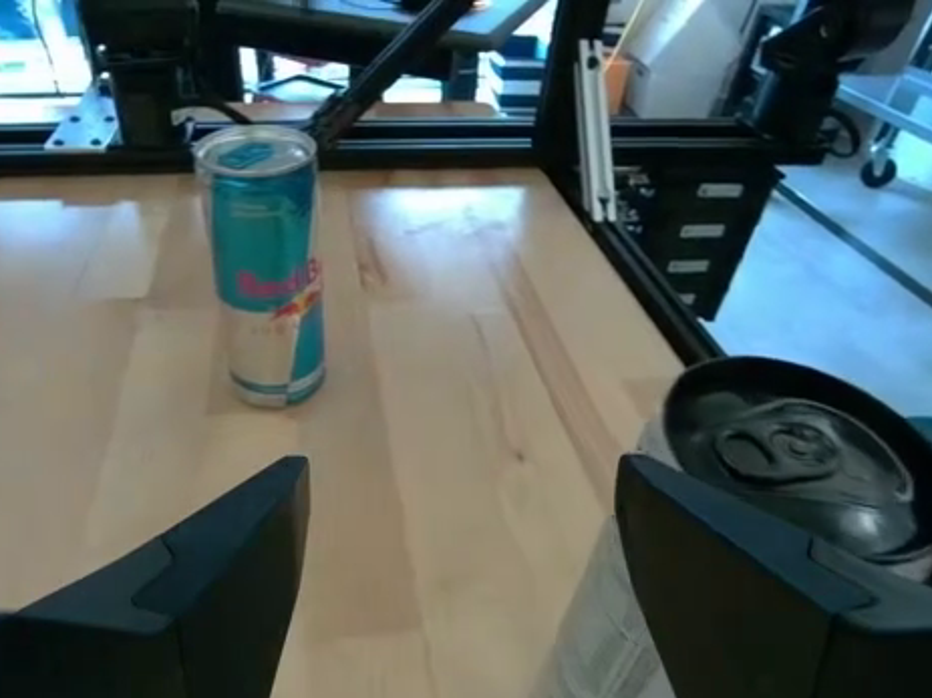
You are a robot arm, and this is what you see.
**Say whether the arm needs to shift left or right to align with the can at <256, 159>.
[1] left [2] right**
[1] left

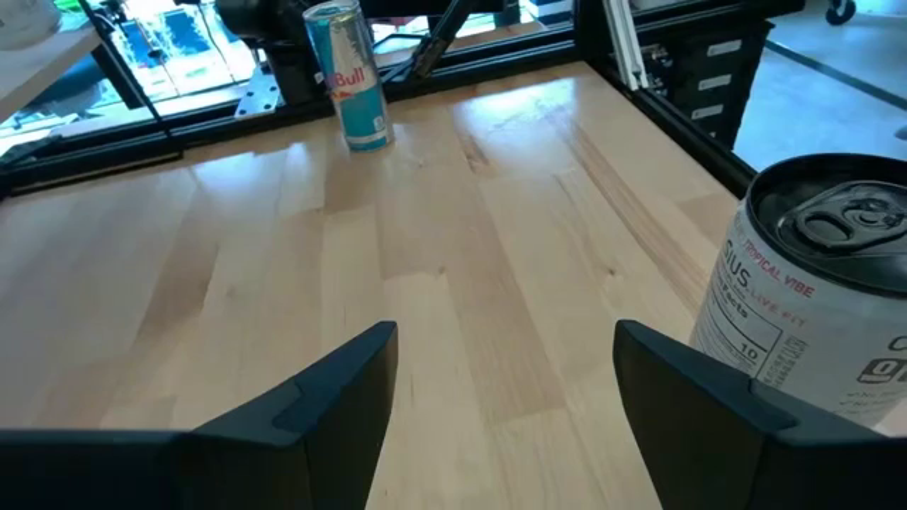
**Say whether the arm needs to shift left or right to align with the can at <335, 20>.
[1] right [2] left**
[2] left

